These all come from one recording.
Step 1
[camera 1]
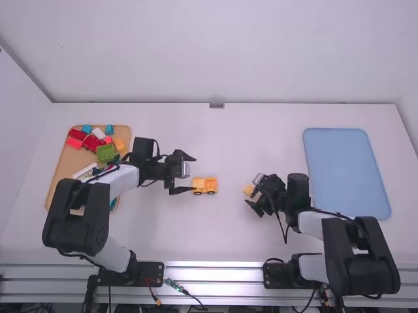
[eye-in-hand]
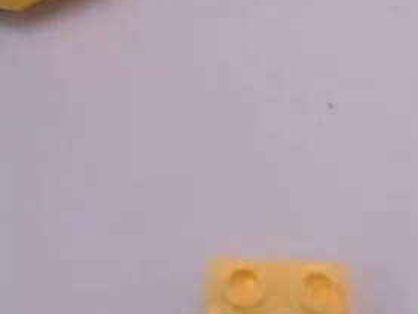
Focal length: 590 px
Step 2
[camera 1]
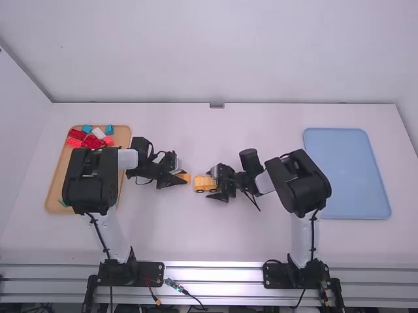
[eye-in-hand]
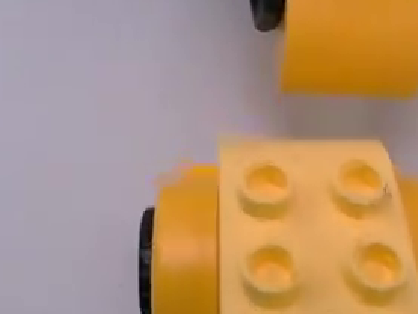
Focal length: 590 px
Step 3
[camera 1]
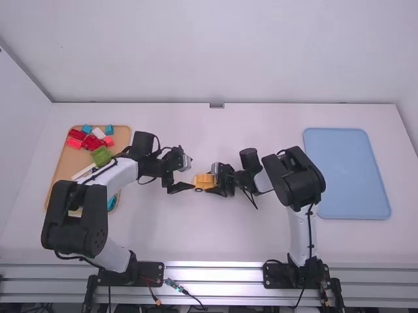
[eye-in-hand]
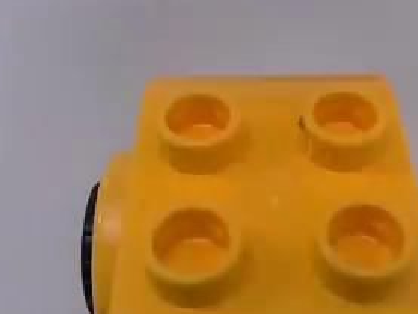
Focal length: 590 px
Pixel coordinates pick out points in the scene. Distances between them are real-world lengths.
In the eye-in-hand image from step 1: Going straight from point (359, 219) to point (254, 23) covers 0.072 meters.
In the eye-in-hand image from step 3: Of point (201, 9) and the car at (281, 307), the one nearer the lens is the car at (281, 307).
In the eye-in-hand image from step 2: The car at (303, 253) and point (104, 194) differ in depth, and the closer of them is the car at (303, 253).
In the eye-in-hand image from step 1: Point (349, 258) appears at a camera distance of 0.153 meters.
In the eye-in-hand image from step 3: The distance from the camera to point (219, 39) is 0.184 meters.
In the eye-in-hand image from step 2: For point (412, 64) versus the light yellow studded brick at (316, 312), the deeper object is point (412, 64).
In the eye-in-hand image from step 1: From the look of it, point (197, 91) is 0.176 meters from the camera.
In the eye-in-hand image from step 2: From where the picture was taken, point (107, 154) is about 0.161 meters away.
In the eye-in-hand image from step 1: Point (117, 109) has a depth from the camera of 0.173 meters.
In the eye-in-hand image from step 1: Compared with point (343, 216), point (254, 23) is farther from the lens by 0.030 meters.
